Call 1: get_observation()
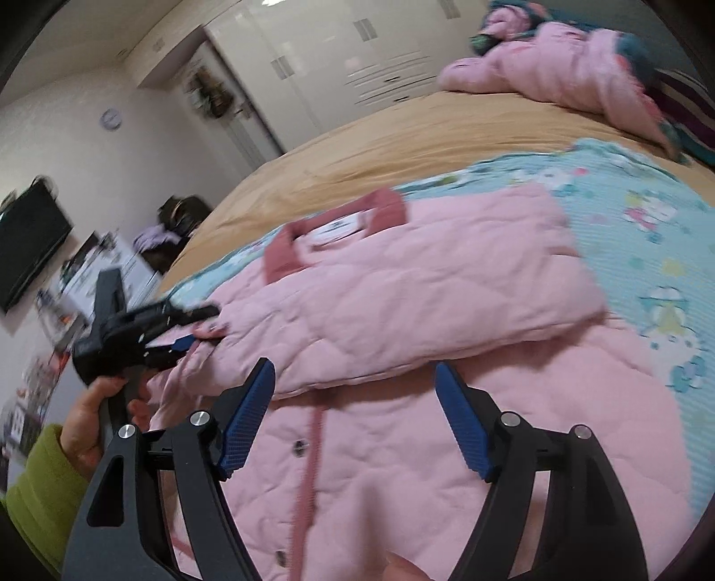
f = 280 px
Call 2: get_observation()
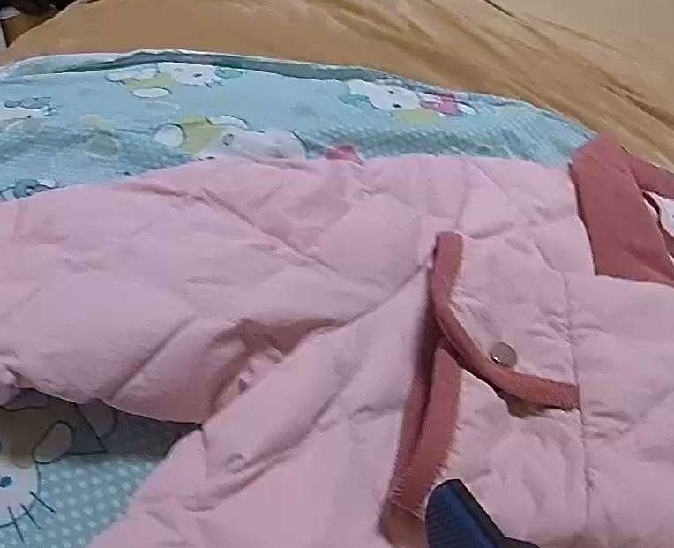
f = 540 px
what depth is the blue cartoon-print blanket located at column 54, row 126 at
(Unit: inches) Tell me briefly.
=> Approximately 15.7 inches.
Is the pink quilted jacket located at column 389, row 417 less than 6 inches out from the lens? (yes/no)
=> No.
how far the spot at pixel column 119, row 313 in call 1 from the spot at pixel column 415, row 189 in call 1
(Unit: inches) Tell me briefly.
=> approx 18.1 inches
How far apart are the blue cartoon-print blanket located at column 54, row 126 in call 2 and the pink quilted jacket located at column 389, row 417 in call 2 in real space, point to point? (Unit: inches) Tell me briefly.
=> roughly 14.2 inches
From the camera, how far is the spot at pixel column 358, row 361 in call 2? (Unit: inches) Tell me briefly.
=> It's about 9.5 inches away.
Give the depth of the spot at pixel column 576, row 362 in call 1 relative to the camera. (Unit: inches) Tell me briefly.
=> 5.4 inches from the camera.
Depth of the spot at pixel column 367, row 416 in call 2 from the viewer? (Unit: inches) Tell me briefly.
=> Looks like 9.0 inches.
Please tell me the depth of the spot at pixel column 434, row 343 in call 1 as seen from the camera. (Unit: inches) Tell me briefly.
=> That's 6.8 inches.
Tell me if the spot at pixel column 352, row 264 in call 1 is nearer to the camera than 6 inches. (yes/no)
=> No.
